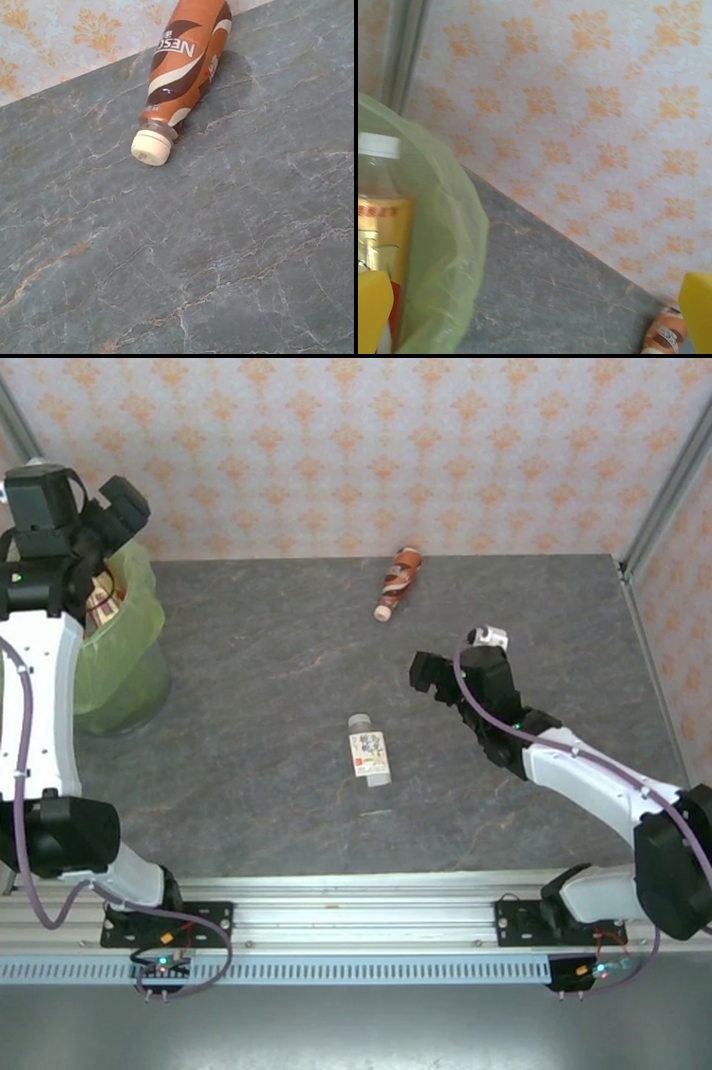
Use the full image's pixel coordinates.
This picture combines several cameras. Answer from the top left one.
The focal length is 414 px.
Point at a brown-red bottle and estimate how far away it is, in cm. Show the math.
Pixel: (182, 55)
Opposite edges: (151, 66), (206, 86)
Size in pixels = sqrt((206 - 151)^2 + (86 - 66)^2) = 59 px
True size: about 5.0 cm
Depth = focal length * true size / size in pixels = 414 * 5.0 / 59 = 35.1 cm
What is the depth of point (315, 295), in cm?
25.5
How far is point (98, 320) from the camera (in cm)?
30.6
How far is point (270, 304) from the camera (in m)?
0.262
